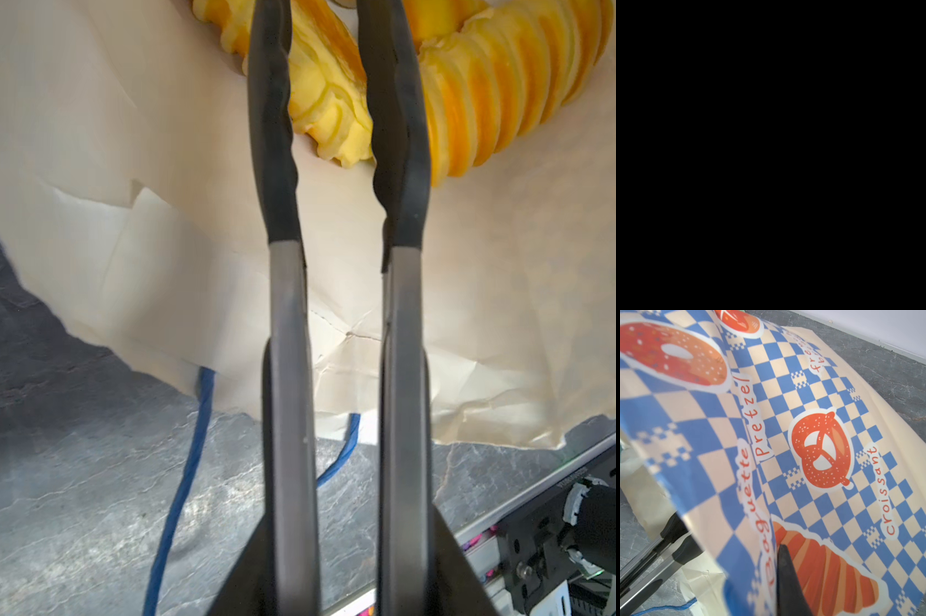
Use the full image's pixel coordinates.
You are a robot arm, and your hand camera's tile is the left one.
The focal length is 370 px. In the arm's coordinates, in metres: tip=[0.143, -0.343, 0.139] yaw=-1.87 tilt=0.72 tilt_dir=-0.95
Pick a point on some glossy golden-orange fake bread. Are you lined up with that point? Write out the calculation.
Glossy golden-orange fake bread: at (492, 96)
Going straight down, the gripper lands at: (229, 437)
Error right in the picture ≈ 0.104 m
Error up in the picture ≈ 0.162 m
Picture right, in the arm's axes = (cos(yaw), sin(yaw)) = (cos(-1.87), sin(-1.87)) = (-0.295, -0.956)
Picture up, in the arm's axes = (-sin(yaw), cos(yaw)) = (0.956, -0.295)
Move = error right × picture right + error up × picture up = 0.104 × (-0.295, -0.956) + 0.162 × (0.956, -0.295) = (0.124, -0.147) m
New position = tip + move = (0.143, -0.343) + (0.124, -0.147) = (0.267, -0.490) m
Length of the move = √(0.124² + (-0.147)²) = 0.192 m
Lined up (within 0.02 m)? 0.192 ≥ 0.02, so no
